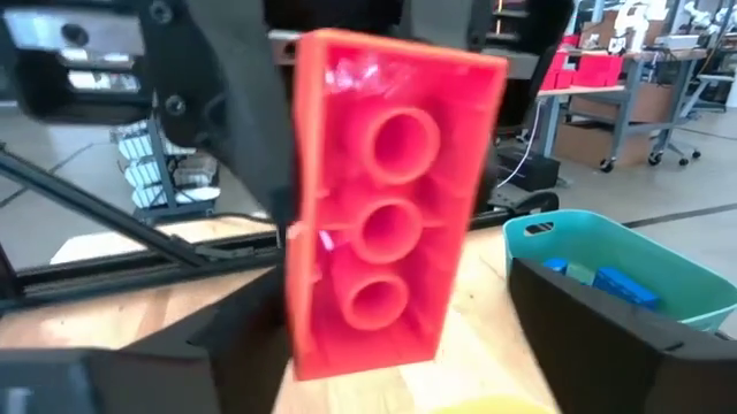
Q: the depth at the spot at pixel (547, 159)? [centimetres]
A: 277.1 centimetres or so.
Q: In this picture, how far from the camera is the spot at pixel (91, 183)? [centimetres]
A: It's about 272.4 centimetres away.
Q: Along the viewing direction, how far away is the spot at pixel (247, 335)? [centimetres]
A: I'd say 6.9 centimetres.
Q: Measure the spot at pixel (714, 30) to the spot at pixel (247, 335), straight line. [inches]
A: Roughly 161.0 inches.
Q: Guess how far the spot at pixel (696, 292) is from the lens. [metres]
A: The spot at pixel (696, 292) sits about 0.356 metres away.
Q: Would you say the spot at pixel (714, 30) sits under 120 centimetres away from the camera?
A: no
